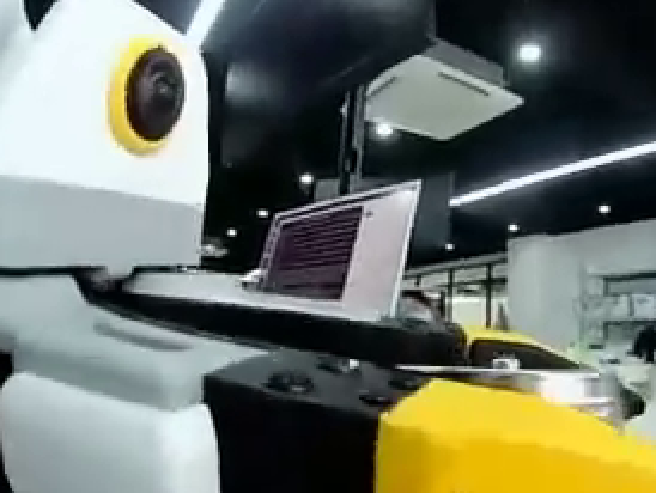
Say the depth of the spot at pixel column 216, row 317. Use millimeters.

approx. 117 mm

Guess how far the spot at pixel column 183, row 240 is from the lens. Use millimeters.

approx. 137 mm

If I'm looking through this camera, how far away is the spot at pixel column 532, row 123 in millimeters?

approx. 4096 mm

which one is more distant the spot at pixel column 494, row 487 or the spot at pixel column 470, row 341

the spot at pixel column 470, row 341

